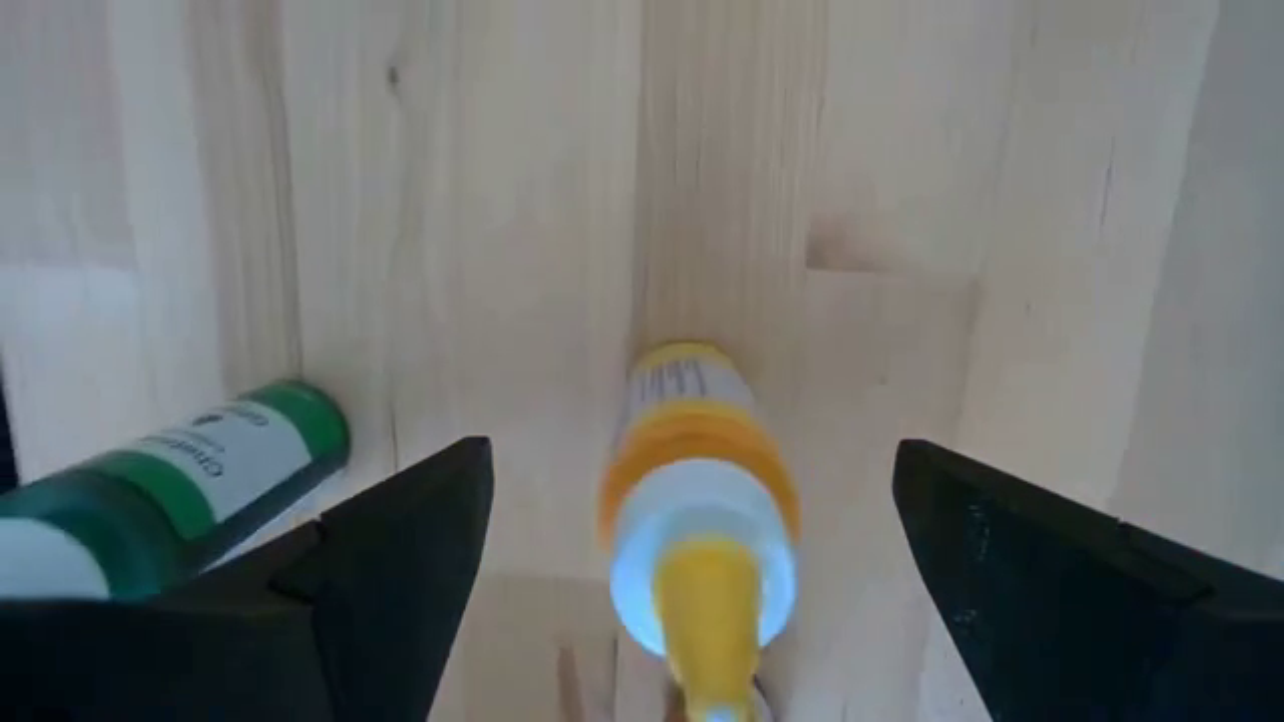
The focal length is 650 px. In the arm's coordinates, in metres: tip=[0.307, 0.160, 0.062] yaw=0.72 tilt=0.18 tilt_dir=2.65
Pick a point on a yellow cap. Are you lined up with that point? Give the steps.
Yellow cap: pixel (707, 578)
Going straight down, the gripper lands at: (702, 467)
Gap right in the image ≈ 0.000 m
Gap up in the image ≈ -0.006 m
Image right, in the arm's axes = (cos(yaw), sin(yaw)) = (cos(0.72), sin(0.72)) = (0.752, 0.659)
Image up, in the arm's axes = (-sin(yaw), cos(yaw)) = (-0.659, 0.752)
Move = gap right × image right + gap up × image up = 0.000 × (0.752, 0.659) + (-0.006) × (-0.659, 0.752) = (0.004, -0.005) m
Target = tip + move = (0.307, 0.160) + (0.004, -0.005) = (0.311, 0.155) m
Distance to move = √(0.004² + (-0.005)²) = 0.006 m
Lined up (within 0.02 m)? 0.006 < 0.02, so yes
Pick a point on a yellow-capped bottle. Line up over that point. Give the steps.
Yellow-capped bottle: pixel (697, 502)
Going straight down, the gripper lands at: (702, 467)
Gap right in the image ≈ -0.002 m
Gap up in the image ≈ 0.001 m
Image right, in the arm's axes = (cos(yaw), sin(yaw)) = (cos(0.72), sin(0.72)) = (0.752, 0.659)
Image up, in the arm's axes = (-sin(yaw), cos(yaw)) = (-0.659, 0.752)
Move = gap right × image right + gap up × image up = -0.002 × (0.752, 0.659) + 0.001 × (-0.659, 0.752) = (-0.002, -0.001) m
Target = tip + move = (0.307, 0.160) + (-0.002, -0.001) = (0.305, 0.159) m
Distance to move = √((-0.002)² + (-0.001)²) = 0.002 m
Lined up already (within 0.02 m)? 0.002 < 0.02, so yes
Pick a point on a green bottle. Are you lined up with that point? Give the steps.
Green bottle: pixel (117, 528)
Going straight down, the gripper lands at: (702, 467)
Gap right in the image ≈ -0.105 m
Gap up in the image ≈ -0.015 m
Image right, in the arm's axes = (cos(yaw), sin(yaw)) = (cos(0.72), sin(0.72)) = (0.752, 0.659)
Image up, in the arm's axes = (-sin(yaw), cos(yaw)) = (-0.659, 0.752)
Move = gap right × image right + gap up × image up = -0.105 × (0.752, 0.659) + (-0.015) × (-0.659, 0.752) = (-0.069, -0.080) m
Target = tip + move = (0.307, 0.160) + (-0.069, -0.080) = (0.238, 0.080) m
Distance to move = √((-0.069)² + (-0.080)²) = 0.106 m
Lined up (within 0.02 m)? 0.106 ≥ 0.02, so no
